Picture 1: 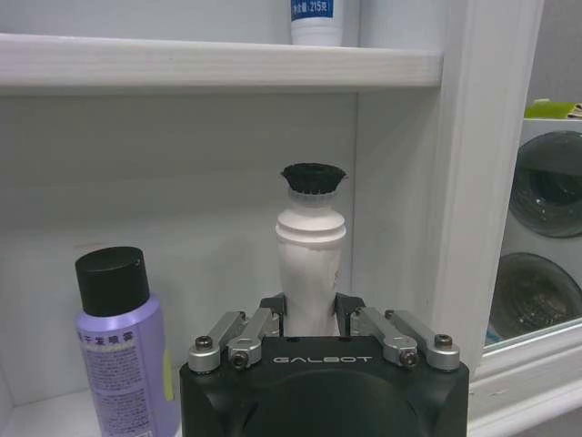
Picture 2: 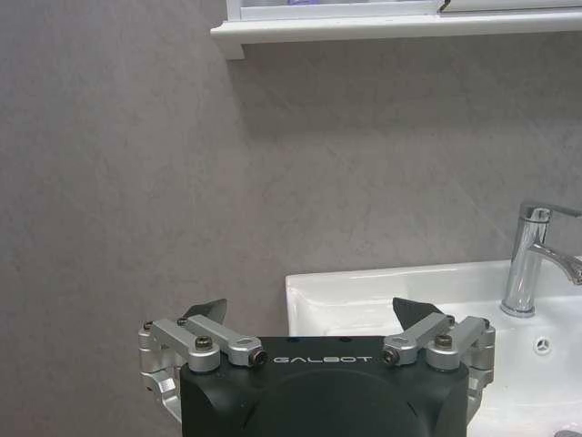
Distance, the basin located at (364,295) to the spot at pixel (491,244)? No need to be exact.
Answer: They're about 26 cm apart.
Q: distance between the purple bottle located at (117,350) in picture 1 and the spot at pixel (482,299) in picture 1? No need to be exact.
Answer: Best guess: 21 cm.
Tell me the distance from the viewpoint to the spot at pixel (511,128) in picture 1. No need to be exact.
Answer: The spot at pixel (511,128) in picture 1 sits about 19 cm away.
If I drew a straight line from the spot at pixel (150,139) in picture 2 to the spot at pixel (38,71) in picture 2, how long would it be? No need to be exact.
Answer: approx 19 cm
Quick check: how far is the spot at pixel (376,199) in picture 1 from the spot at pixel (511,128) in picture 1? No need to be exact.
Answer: Roughly 10 cm.
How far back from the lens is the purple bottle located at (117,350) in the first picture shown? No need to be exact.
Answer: I'd estimate 19 cm.
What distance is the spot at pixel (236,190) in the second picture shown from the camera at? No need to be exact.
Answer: About 61 cm from the camera.
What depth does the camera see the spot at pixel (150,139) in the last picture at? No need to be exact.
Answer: Maybe 58 cm.
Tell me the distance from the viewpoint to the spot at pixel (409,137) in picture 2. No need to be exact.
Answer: Somewhere near 60 cm.
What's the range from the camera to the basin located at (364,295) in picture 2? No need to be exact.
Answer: Depth: 62 cm.
